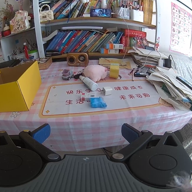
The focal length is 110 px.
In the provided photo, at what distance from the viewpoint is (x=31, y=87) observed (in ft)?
1.22

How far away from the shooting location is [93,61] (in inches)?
30.36

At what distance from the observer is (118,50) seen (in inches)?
33.33

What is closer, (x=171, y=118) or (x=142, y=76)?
(x=171, y=118)

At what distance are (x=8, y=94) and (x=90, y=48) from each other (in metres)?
0.72

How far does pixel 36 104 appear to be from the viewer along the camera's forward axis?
1.188 ft

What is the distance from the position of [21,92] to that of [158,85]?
0.57 m

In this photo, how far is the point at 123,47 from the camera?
2.751ft

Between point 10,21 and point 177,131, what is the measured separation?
1391mm

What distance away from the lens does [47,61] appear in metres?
0.67

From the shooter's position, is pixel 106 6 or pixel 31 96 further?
pixel 106 6

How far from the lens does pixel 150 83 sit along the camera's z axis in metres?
0.51

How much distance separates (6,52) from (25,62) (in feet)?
1.10

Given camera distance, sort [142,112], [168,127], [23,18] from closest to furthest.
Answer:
[142,112]
[168,127]
[23,18]

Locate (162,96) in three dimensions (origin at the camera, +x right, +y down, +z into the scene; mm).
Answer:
(291, 0, 415)

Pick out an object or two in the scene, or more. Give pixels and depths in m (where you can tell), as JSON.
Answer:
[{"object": "bench", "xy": [89, 118], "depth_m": 0.323}, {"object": "blue packet", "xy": [98, 103], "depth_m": 0.356}, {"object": "wall poster", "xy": [180, 26]}]

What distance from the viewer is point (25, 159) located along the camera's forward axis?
0.144 feet

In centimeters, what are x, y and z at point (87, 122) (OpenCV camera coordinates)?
(-2.3, 7.9, 32.0)
